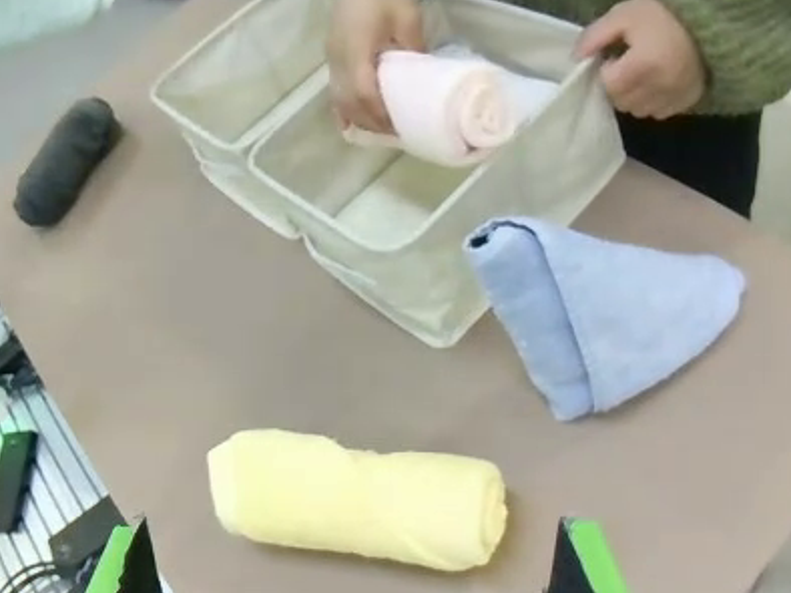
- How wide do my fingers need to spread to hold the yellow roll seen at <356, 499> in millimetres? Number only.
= 79
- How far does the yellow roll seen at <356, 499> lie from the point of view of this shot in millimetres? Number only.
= 518
